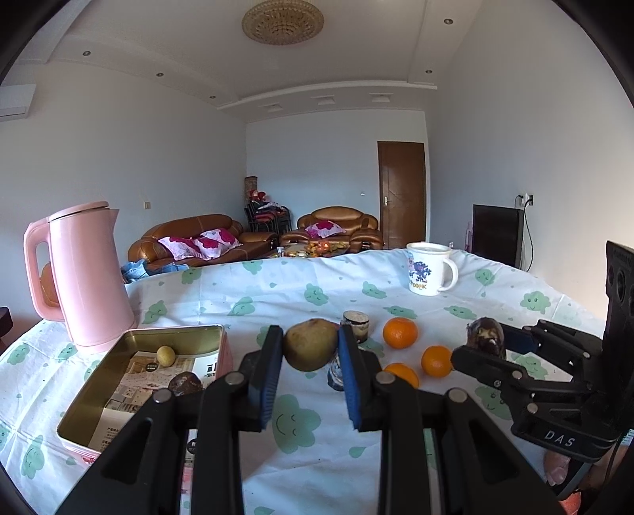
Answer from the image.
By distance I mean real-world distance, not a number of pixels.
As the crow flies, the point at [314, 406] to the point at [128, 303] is 0.35 metres.
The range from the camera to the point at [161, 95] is 2.14 metres.
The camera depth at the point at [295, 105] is 3.61 metres.
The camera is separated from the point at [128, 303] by 0.33 metres.
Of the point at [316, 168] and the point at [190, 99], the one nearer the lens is the point at [190, 99].
